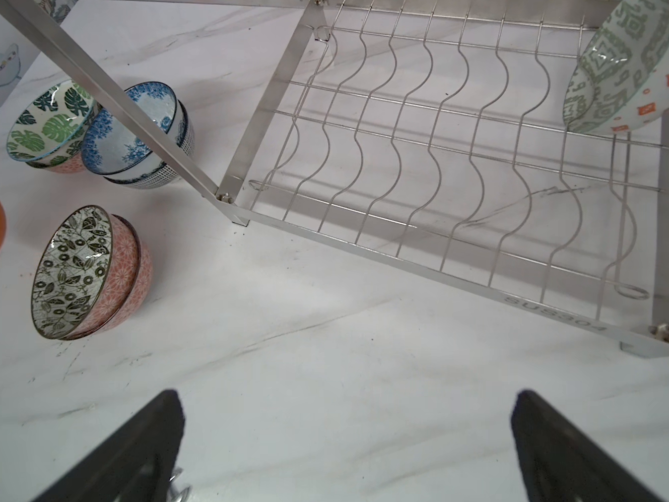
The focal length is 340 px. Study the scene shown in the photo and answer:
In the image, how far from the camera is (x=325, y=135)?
15.23 inches

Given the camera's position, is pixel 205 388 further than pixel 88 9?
No

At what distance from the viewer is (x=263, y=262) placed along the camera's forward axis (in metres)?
0.363

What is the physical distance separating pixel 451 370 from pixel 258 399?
17.6 centimetres

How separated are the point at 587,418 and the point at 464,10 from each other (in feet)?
1.232

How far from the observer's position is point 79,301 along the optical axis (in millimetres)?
358

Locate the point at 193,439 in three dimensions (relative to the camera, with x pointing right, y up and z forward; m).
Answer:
(-0.129, -0.160, 0.330)

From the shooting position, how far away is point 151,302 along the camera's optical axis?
0.380 m

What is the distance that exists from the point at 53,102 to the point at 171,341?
336 mm

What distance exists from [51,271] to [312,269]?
0.262m

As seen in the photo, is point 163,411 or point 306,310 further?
point 306,310

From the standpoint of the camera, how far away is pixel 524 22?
331 millimetres

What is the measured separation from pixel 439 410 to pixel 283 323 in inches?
6.18

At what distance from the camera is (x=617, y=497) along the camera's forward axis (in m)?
0.063

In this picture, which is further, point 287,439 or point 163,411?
point 287,439

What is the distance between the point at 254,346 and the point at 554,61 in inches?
16.77

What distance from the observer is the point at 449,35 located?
387 mm

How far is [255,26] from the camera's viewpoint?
18.60 inches

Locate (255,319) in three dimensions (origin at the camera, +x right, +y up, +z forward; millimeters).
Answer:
(-79, -62, 348)

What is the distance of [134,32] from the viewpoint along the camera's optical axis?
0.532 metres

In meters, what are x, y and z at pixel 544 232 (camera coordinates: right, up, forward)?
(0.195, 0.017, 0.306)

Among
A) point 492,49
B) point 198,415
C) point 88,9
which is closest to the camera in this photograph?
point 198,415

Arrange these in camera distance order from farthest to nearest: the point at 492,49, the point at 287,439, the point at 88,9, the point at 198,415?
the point at 88,9
the point at 492,49
the point at 198,415
the point at 287,439
